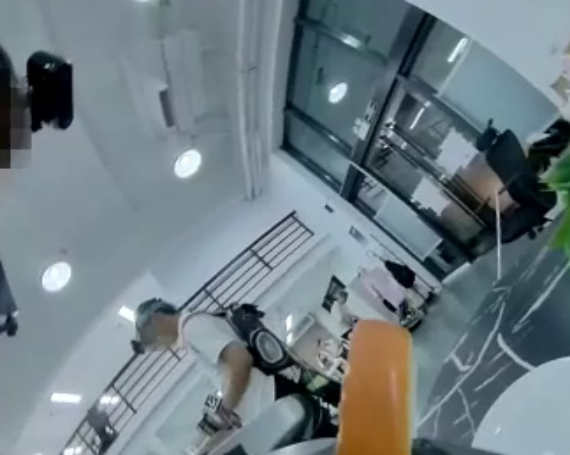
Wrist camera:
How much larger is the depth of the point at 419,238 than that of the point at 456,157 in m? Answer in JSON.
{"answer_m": 1.09}

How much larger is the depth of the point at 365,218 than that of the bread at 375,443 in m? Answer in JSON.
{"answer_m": 4.78}

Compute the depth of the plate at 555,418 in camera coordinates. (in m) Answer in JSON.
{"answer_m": 0.09}

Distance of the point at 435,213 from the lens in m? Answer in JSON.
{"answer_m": 3.77}

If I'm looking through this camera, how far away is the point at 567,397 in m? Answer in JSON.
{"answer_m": 0.10}

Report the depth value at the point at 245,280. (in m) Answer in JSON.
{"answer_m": 5.29}

